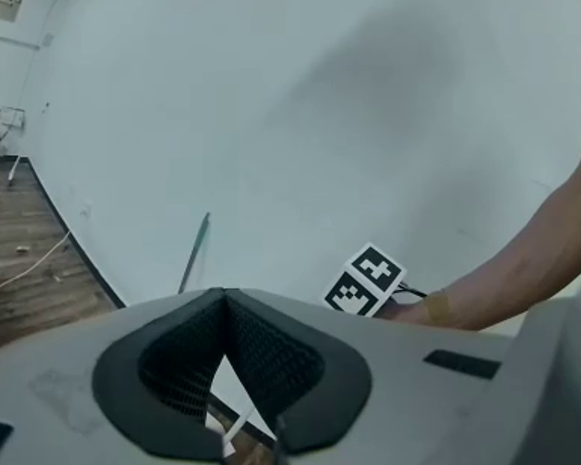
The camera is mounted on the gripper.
Is the camera closer to the point at [166, 74] than to the point at [344, 0]?
(A) Yes (B) No
(B)
Depth comparison between the point at [41, 113] and the point at [278, 142]: which is farther?
(A) the point at [278, 142] (B) the point at [41, 113]
(B)
So how far away from us is the point at [234, 95] in this picture?
(A) 118.8 centimetres (B) 59.0 centimetres
(B)
Please give distance of the point at [41, 113] from the point at [278, 142].
(A) 405.3 centimetres (B) 95.8 centimetres (C) 250.6 centimetres (D) 155.0 centimetres
(C)
Please estimate how far the point at [272, 192] lies from the point at [278, 270].
(A) 45.4 centimetres (B) 22.1 centimetres
(B)
is the camera less than 40 centimetres away from the point at [272, 192]
(A) No (B) Yes
(A)
Checking: how far is the point at [278, 270] from my camera right now?
(A) 45.8 centimetres (B) 66.2 centimetres (C) 95.7 centimetres (D) 138.3 centimetres
(B)
